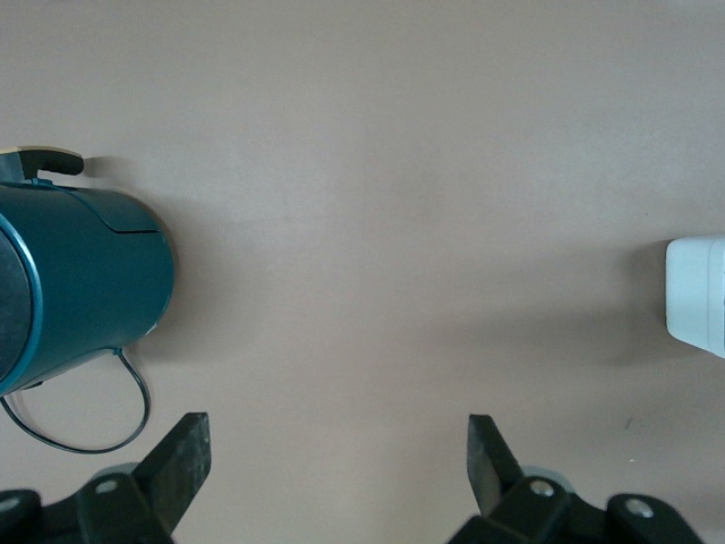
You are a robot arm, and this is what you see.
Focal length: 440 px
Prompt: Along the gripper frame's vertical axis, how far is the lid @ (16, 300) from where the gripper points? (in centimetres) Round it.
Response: up: 2 centimetres

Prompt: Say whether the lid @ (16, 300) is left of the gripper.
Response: yes

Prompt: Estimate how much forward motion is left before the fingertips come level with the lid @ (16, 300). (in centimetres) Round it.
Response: about 22 centimetres

